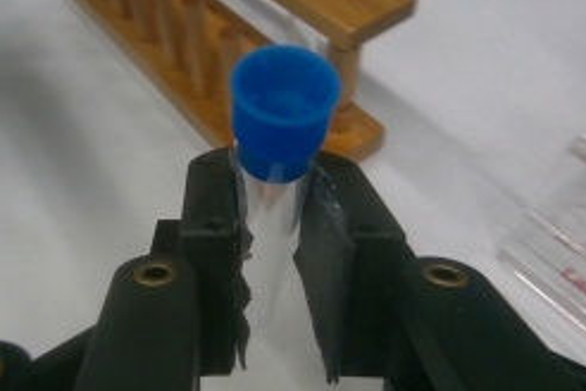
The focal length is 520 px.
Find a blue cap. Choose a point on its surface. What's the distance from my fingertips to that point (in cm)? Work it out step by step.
Where the fingertips would meet: at (259, 196), depth ≈ 11.2 cm
Blue cap: at (287, 87), depth ≈ 6.5 cm
Ahead = object depth − fingertip depth = 6.5 − 11.2 = -4.7 cm
Right of the fingertips ≈ 0.0 cm
Down from the fingertips ≈ -1.6 cm
Distance = √(ahead² + right² + down²) = √((-4.7)² + 0.0² + (-1.6)²) = 5.0 cm
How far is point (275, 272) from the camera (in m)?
0.093
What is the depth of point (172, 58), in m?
0.281
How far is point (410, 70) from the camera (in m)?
0.295
